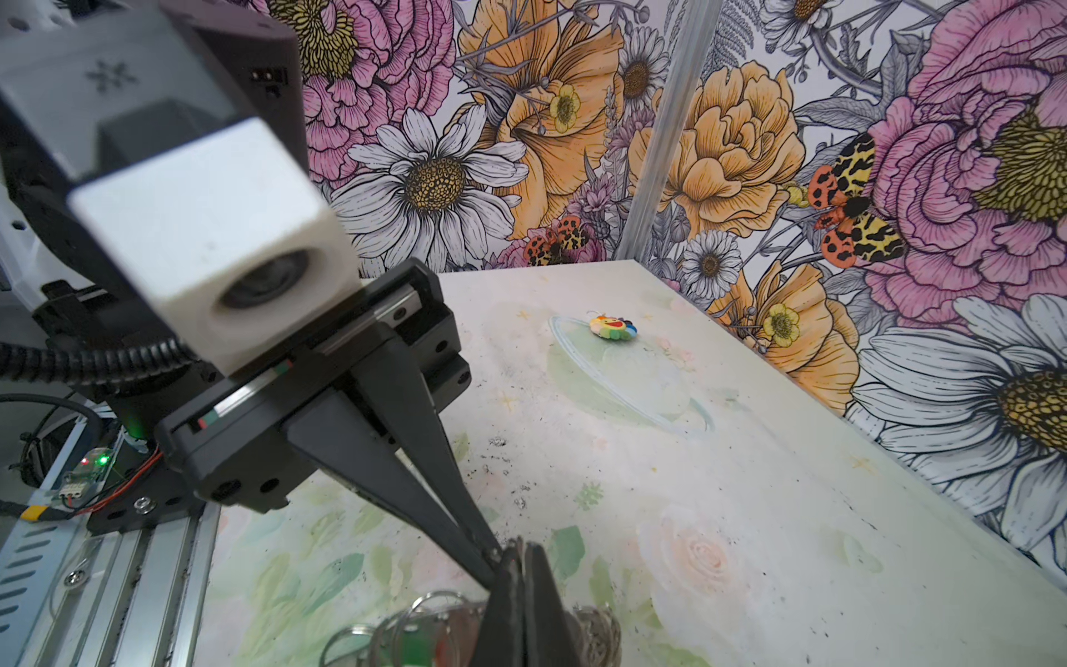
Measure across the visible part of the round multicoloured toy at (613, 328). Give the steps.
Actual span ≈ 7.3 cm
Edge pixels: (589, 324), (637, 333)
Apparent span = sqrt((637 - 589)^2 + (333 - 324)^2) = 49 px
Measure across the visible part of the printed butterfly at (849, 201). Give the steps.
Actual span ≈ 13.7 cm
Edge pixels: (837, 160), (867, 262)
Apparent span = sqrt((867 - 837)^2 + (262 - 160)^2) = 106 px
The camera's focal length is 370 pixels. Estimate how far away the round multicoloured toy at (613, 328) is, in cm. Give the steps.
Depth = focal length * actual span / apparent span = 370 * 7.3 / 49 = 55.1 cm
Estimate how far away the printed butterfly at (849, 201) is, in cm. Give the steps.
Depth = focal length * actual span / apparent span = 370 * 13.7 / 106 = 47.8 cm
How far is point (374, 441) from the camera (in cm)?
12.0
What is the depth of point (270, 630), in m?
0.26
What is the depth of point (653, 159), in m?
0.76
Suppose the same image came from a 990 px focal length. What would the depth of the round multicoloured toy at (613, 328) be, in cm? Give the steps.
Depth = focal length * actual span / apparent span = 990 * 7.3 / 49 = 147.5 cm
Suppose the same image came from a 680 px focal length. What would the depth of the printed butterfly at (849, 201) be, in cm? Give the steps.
Depth = focal length * actual span / apparent span = 680 * 13.7 / 106 = 87.9 cm
